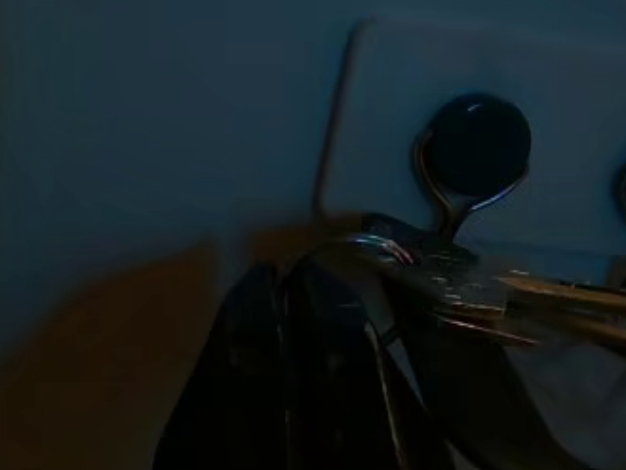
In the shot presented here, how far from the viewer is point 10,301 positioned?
111 mm

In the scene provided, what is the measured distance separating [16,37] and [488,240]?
0.258ft

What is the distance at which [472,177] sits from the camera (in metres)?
0.120

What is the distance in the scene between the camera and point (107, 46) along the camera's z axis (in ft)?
0.345

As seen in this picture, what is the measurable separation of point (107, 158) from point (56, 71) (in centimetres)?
1.4

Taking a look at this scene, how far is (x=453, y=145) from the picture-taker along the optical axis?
11.8 centimetres

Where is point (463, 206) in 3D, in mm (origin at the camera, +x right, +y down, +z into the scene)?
(23, -4, 122)

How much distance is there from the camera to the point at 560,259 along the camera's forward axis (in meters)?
0.132

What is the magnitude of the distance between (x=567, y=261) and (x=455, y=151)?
0.030m

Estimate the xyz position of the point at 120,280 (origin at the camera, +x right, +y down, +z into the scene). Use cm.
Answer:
(-2.9, 0.7, 11.5)

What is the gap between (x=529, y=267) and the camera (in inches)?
5.13

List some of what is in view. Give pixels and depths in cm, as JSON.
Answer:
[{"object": "keys", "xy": [510, 295], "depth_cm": 12.0}]

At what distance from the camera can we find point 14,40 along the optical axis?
102 mm

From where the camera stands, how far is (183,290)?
11.8cm

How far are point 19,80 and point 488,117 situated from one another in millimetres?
69
